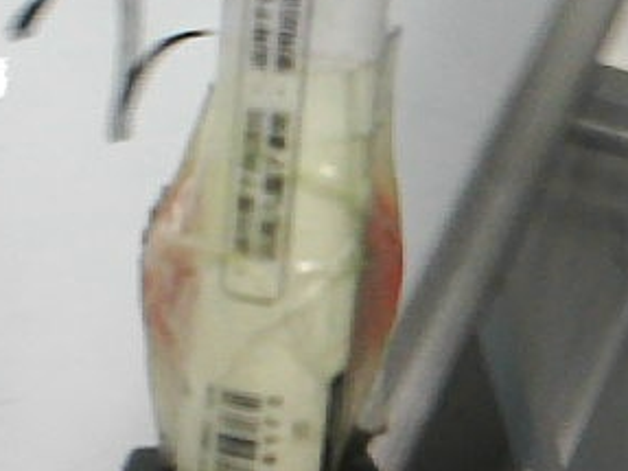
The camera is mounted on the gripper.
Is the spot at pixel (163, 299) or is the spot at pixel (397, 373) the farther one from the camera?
spot at pixel (397, 373)
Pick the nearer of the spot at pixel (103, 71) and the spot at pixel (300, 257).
spot at pixel (300, 257)
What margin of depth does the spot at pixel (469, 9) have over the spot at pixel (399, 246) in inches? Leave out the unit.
7.4
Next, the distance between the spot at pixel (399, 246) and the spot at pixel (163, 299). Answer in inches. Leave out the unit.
1.0
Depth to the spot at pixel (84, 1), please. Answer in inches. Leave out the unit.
9.3
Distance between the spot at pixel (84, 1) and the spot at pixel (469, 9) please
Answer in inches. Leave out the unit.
4.4
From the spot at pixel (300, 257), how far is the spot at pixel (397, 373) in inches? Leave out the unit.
7.5
